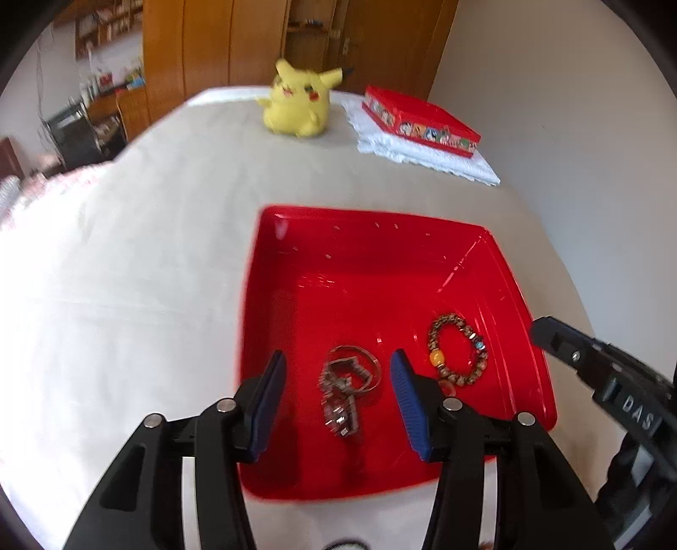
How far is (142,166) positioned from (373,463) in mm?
565

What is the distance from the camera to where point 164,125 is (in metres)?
0.453

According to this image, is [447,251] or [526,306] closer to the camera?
[526,306]

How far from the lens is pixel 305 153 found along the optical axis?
0.411 meters

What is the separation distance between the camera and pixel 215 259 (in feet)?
0.843

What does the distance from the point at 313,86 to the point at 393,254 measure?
34.5 centimetres

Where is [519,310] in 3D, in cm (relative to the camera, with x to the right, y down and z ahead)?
(18.0, 2.3, 21.3)

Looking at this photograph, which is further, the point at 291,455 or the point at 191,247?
the point at 191,247

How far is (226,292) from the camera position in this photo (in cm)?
23.8

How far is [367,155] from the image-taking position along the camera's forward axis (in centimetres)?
44.5

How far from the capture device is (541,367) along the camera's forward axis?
175 mm

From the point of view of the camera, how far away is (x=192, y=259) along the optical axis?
0.251 meters

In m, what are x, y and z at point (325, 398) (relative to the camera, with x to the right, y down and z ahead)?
(-0.010, 0.083, 0.183)

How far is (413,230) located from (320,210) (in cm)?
10.1

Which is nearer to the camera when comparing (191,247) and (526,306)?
(526,306)

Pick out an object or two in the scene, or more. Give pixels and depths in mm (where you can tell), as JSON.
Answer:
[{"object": "yellow plush toy", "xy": [296, 101], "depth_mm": 368}, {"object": "red tin box", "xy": [418, 118], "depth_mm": 437}, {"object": "red tray", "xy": [363, 287], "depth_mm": 269}, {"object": "brown bead bracelet", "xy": [436, 339]}]

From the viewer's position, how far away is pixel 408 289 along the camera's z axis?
0.277 meters

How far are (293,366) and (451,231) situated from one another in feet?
0.706
